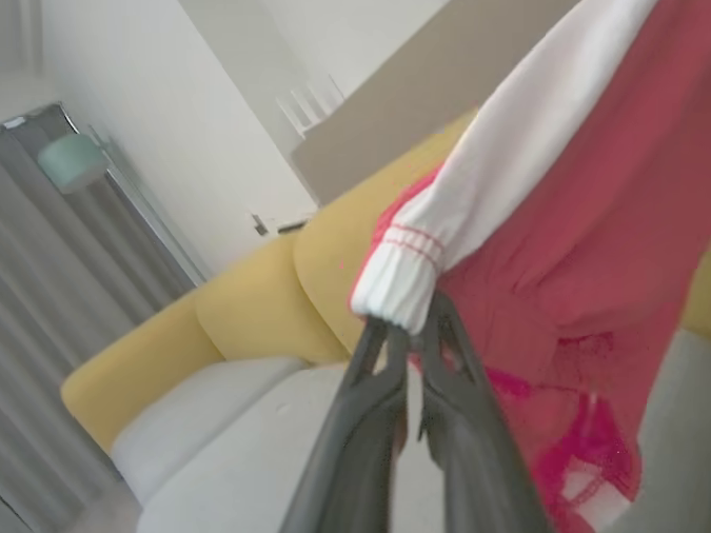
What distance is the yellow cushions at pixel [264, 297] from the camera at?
approx. 167 cm
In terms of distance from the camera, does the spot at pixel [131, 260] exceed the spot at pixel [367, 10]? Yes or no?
yes
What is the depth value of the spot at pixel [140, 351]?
approx. 245 cm
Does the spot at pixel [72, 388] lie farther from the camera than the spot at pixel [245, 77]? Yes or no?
yes
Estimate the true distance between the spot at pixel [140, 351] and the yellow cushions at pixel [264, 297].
approx. 107 cm
